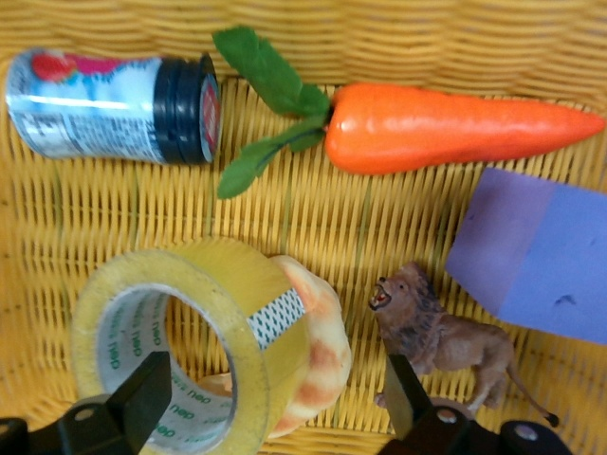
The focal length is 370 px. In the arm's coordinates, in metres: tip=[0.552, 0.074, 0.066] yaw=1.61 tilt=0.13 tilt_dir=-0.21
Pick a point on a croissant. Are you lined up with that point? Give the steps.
Croissant: pixel (315, 350)
Where the gripper would land: (281, 362)
Offset right in the image ≈ 0.016 m
Offset up in the image ≈ -0.012 m (measured in the arm's xy plane; from this camera angle, the point appears above the landing spot)
Image right, in the arm's axes = (cos(yaw), sin(yaw)) = (cos(1.61), sin(1.61)) = (-0.039, 0.999)
Image up, in the arm's axes = (-sin(yaw), cos(yaw)) = (-0.999, -0.039)
Move = offset right × image right + offset up × image up = 0.016 × (-0.039, 0.999) + (-0.012) × (-0.999, -0.039) = (0.011, 0.016) m
New position = tip + move = (0.552, 0.074) + (0.011, 0.016) = (0.563, 0.090) m
Distance to move = √(0.011² + 0.016²) = 0.019 m
Lined up (within 0.02 m)? 0.019 < 0.02, so yes
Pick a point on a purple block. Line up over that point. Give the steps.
Purple block: pixel (539, 258)
Where the gripper would land: (281, 362)
Offset right in the image ≈ 0.109 m
Offset up in the image ≈ 0.048 m
Image right, in the arm's axes = (cos(yaw), sin(yaw)) = (cos(1.61), sin(1.61)) = (-0.039, 0.999)
Image up, in the arm's axes = (-sin(yaw), cos(yaw)) = (-0.999, -0.039)
Move = offset right × image right + offset up × image up = 0.109 × (-0.039, 0.999) + 0.048 × (-0.999, -0.039) = (-0.052, 0.107) m
New position = tip + move = (0.552, 0.074) + (-0.052, 0.107) = (0.500, 0.181) m
Distance to move = √((-0.052)² + 0.107²) = 0.119 m
Lined up before moving (within 0.02 m)? 0.119 ≥ 0.02, so no
